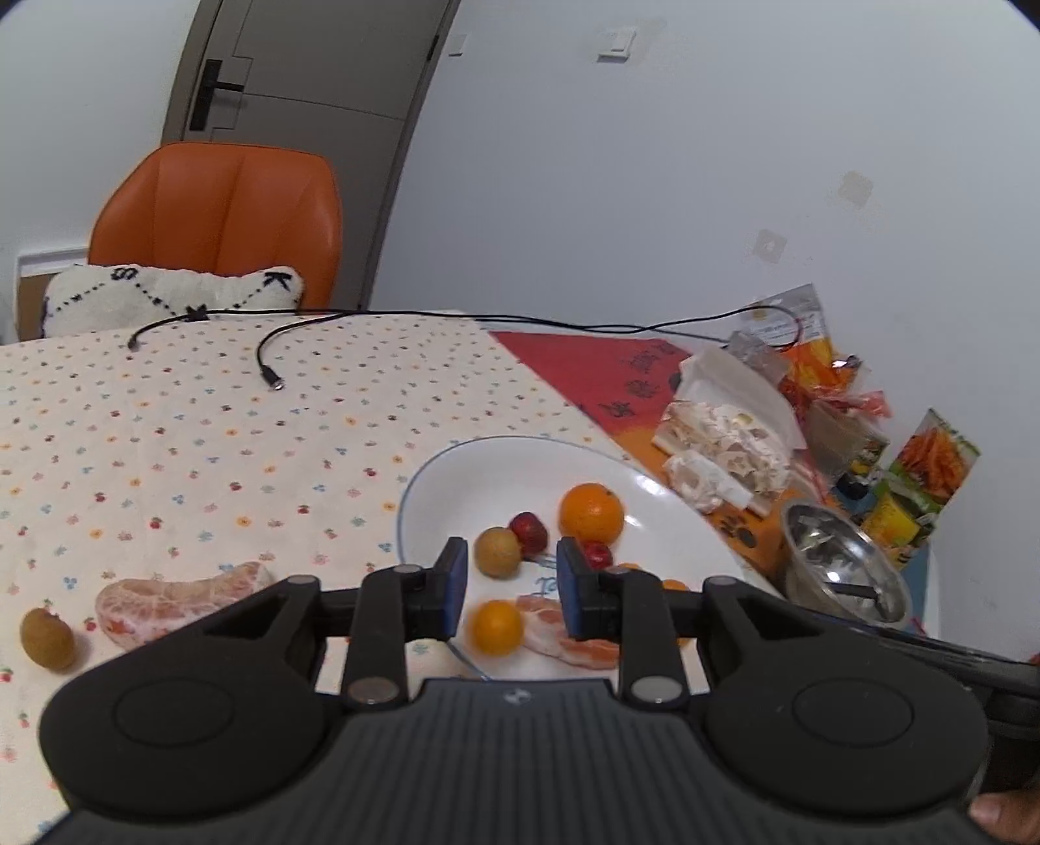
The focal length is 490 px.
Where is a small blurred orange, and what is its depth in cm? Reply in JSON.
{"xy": [498, 626], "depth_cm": 19.4}
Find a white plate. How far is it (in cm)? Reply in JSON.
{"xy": [494, 481], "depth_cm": 29.7}
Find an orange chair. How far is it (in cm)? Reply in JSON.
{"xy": [221, 215], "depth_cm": 66.7}
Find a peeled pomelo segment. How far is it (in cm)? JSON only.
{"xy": [550, 637], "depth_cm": 21.0}
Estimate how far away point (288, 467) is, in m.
0.275
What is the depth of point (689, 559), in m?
0.289
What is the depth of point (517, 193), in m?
1.151
